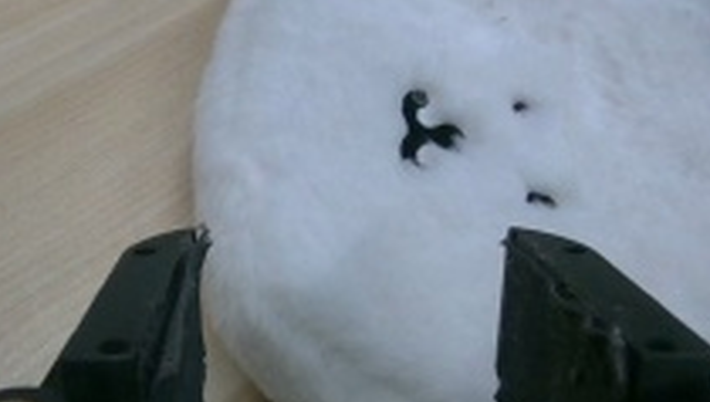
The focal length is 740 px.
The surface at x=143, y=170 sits 16.2 cm from the camera.
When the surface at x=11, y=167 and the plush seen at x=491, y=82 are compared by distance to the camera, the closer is the surface at x=11, y=167.
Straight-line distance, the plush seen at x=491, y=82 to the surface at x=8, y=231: 11.3 cm.
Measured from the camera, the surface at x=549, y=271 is 9.2 cm away.
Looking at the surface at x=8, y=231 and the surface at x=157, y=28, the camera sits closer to the surface at x=8, y=231.
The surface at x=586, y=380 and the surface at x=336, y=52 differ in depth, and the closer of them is the surface at x=586, y=380.
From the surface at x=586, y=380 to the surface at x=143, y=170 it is 11.2 cm.
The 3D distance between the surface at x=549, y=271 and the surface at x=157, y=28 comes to 12.8 cm.
